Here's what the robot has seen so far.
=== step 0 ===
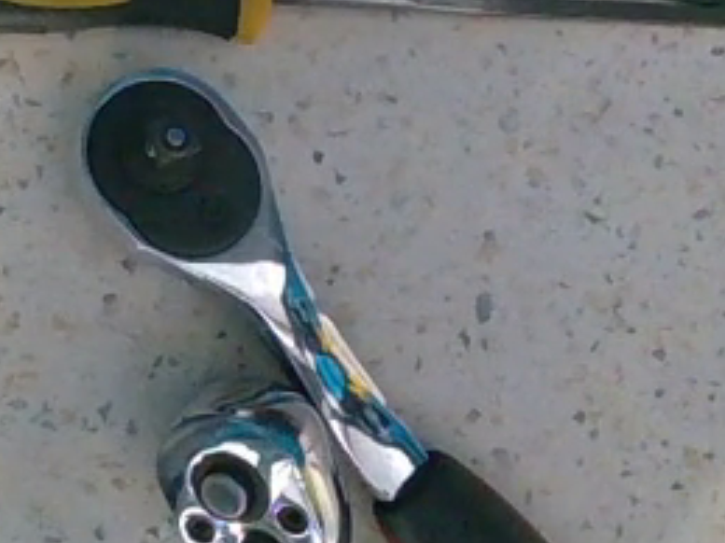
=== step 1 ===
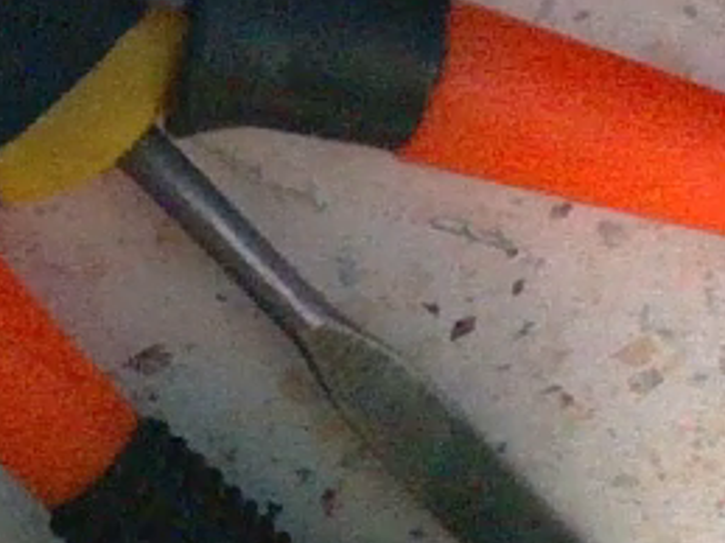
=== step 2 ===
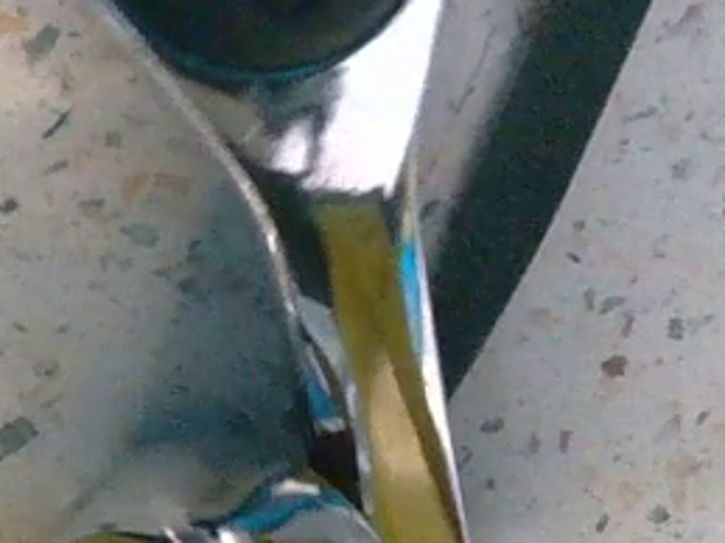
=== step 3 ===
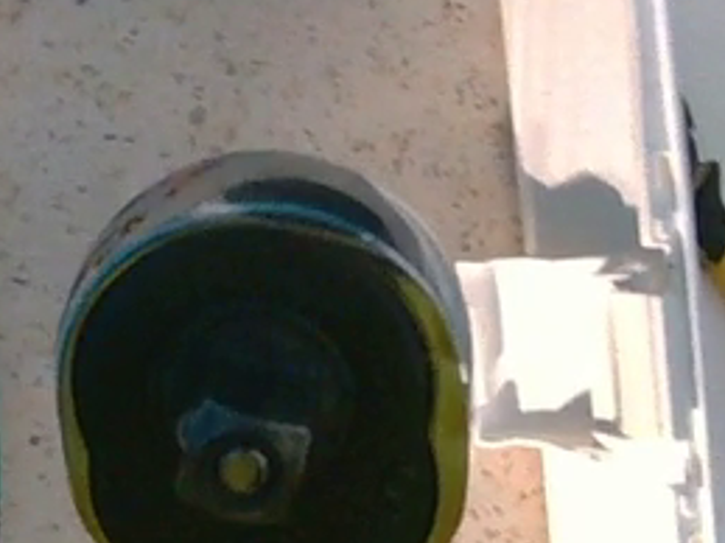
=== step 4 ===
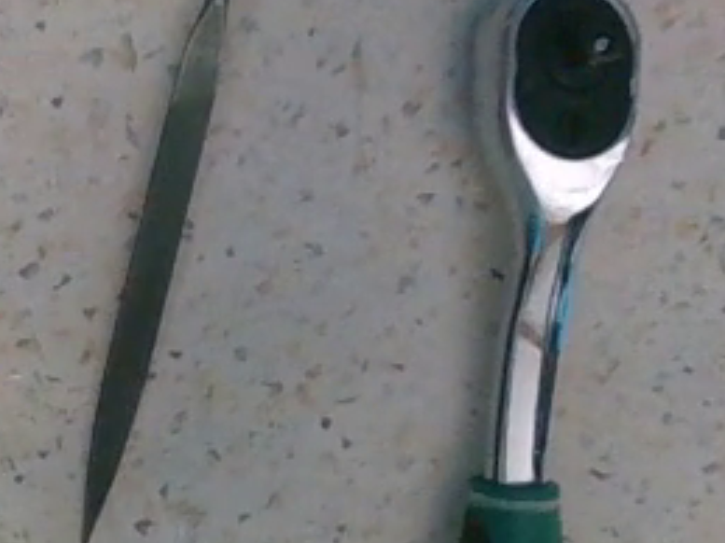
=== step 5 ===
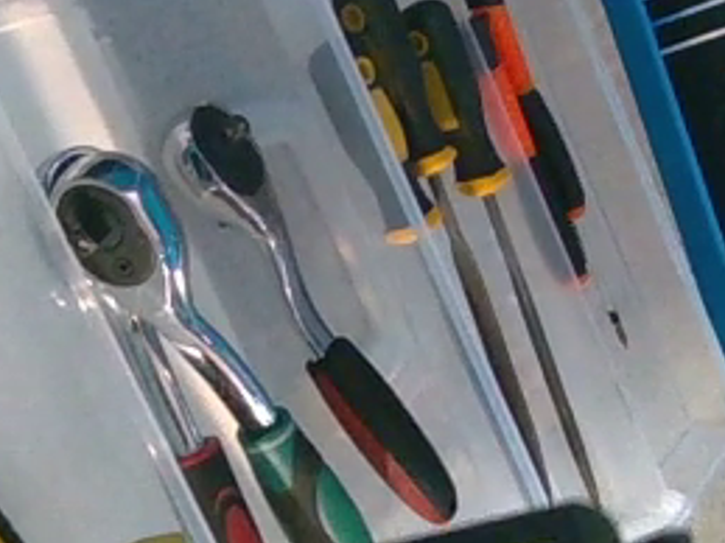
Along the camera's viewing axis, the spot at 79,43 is 30.0 cm out.
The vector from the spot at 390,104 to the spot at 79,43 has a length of 8.9 cm.
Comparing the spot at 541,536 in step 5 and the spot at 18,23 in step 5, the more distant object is the spot at 18,23 in step 5.
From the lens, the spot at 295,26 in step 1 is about 6.8 cm away.
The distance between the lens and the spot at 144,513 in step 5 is 36.8 cm.
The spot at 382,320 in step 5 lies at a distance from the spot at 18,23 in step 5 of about 13.5 cm.
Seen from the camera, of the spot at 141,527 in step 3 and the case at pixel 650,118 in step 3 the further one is the case at pixel 650,118 in step 3.
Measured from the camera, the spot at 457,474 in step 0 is 19.0 cm away.
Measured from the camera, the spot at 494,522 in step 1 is 9.5 cm away.
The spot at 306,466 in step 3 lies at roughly 7.5 cm from the camera.
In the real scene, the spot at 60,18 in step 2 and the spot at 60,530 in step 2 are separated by 3.9 cm, point to point.
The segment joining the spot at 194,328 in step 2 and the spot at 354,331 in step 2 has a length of 1.5 cm.
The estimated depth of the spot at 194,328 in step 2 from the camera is 9.0 cm.
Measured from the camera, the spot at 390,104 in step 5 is 30.6 cm away.
